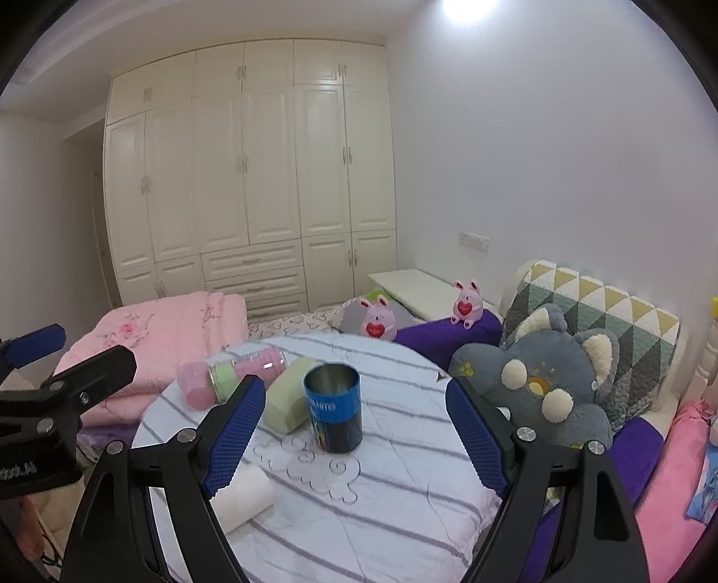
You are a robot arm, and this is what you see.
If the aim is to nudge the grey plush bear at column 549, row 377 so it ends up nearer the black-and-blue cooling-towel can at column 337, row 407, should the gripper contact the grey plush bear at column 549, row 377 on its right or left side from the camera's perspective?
Right
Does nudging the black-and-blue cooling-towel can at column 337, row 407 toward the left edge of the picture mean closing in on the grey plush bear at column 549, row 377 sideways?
No
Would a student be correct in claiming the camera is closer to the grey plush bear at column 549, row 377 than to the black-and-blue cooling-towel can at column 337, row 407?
No
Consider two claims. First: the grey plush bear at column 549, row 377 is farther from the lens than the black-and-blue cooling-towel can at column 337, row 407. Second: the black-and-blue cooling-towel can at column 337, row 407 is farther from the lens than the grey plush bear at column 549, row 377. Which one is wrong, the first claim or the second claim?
The second claim
